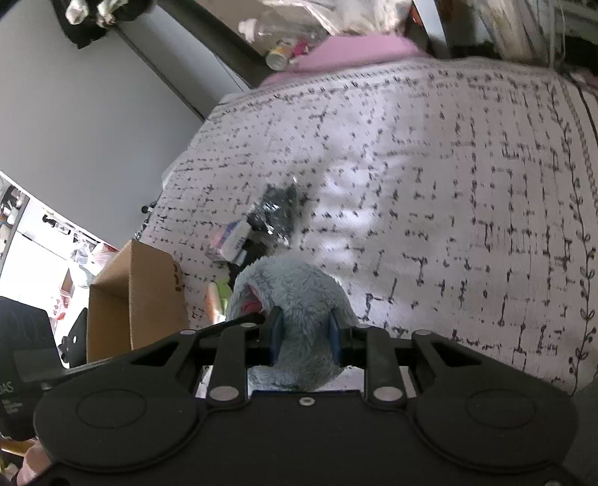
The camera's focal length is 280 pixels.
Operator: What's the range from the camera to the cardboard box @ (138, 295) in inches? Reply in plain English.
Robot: Approximately 11.5 inches.
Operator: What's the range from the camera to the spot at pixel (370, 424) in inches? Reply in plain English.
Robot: Approximately 1.8 inches.
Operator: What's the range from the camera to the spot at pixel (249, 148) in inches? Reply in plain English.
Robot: Approximately 17.6 inches.
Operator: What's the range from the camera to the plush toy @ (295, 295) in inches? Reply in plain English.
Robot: Approximately 5.5 inches.
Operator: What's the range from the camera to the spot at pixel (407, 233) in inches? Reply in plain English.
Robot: Approximately 9.9 inches.
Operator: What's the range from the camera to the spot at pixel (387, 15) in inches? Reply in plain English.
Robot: Approximately 17.1 inches.
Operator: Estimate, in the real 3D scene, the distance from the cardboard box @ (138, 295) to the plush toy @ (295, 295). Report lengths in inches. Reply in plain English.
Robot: ~10.0 inches
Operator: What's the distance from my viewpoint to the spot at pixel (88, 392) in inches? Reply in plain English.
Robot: Around 1.7 inches.
